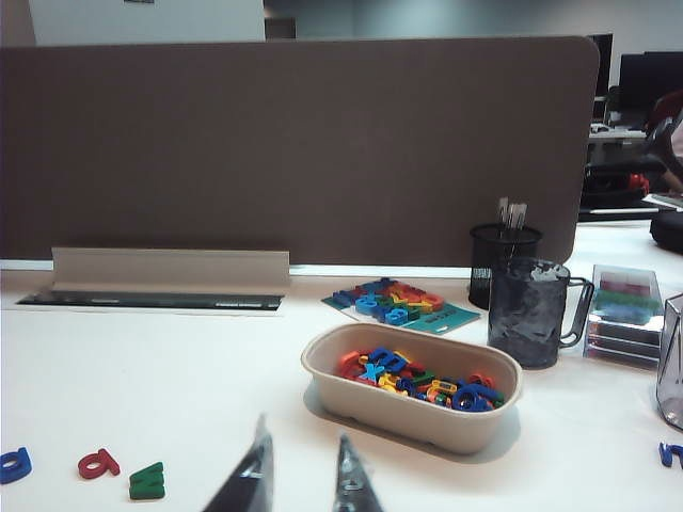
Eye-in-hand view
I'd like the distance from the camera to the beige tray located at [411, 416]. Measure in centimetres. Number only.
38
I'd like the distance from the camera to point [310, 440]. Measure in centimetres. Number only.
40
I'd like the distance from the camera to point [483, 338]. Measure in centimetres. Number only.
57
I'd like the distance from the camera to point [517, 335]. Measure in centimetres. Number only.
50
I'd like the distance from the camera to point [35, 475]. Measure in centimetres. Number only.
36
